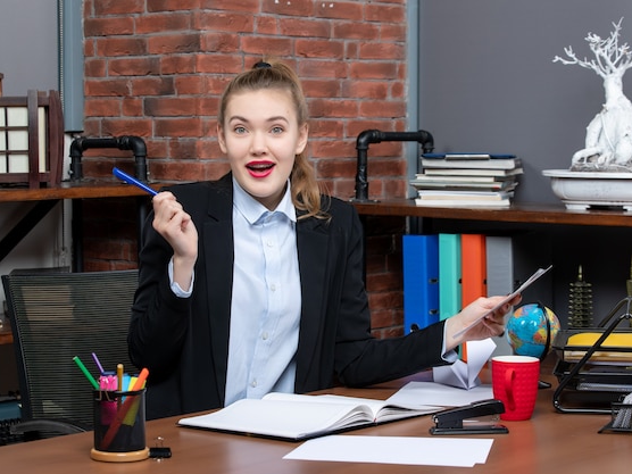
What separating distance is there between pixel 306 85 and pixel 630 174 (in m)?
1.16

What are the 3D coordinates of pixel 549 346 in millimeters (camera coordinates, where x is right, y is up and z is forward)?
(468, -218, 2216)

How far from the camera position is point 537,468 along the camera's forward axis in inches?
61.7

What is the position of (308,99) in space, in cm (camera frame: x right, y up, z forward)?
(-2, 46, 367)

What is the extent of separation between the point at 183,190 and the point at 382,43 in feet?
5.72

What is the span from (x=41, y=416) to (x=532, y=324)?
1.11 meters

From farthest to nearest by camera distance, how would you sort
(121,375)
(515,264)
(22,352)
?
(515,264), (22,352), (121,375)

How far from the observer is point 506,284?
11.1 feet

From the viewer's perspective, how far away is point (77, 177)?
364cm

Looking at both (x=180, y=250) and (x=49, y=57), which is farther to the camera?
(x=49, y=57)

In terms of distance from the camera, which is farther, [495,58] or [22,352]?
[495,58]

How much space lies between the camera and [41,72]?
146 inches

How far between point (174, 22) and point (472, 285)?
1245mm

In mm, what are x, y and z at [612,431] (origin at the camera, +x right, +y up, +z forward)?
(474, -311, 1772)

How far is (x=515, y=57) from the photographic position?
3.65 meters

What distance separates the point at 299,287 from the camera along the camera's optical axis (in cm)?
231

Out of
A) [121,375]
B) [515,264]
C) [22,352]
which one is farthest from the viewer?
[515,264]

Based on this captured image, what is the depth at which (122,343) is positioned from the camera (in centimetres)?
258

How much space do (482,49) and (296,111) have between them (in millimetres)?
1563

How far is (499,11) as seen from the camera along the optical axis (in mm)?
3686

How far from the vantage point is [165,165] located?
3.55 meters

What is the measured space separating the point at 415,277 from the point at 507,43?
2.74ft

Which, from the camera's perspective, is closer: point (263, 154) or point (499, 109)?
point (263, 154)
